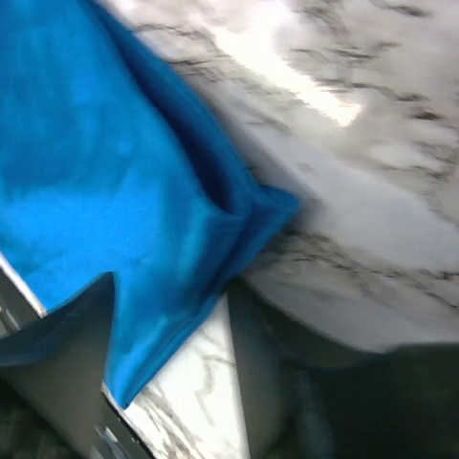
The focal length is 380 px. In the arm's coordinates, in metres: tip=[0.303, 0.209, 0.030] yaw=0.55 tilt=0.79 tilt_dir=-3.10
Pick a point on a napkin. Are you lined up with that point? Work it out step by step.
Napkin: pixel (69, 173)
Going straight down, the gripper lands at: (178, 275)
Gap right in the image ≈ -0.081 m
Gap up in the image ≈ 0.021 m
Image right, in the arm's axes = (cos(yaw), sin(yaw)) = (cos(0.55), sin(0.55)) = (0.853, 0.523)
Image up, in the arm's axes = (-sin(yaw), cos(yaw)) = (-0.523, 0.853)
Move = gap right × image right + gap up × image up = -0.081 × (0.853, 0.523) + 0.021 × (-0.523, 0.853) = (-0.080, -0.024) m
Target = tip + move = (0.303, 0.209) + (-0.080, -0.024) = (0.223, 0.185) m
Length of the move = √((-0.080)² + (-0.024)²) = 0.084 m
Lined up (within 0.02 m)? 0.084 ≥ 0.02, so no
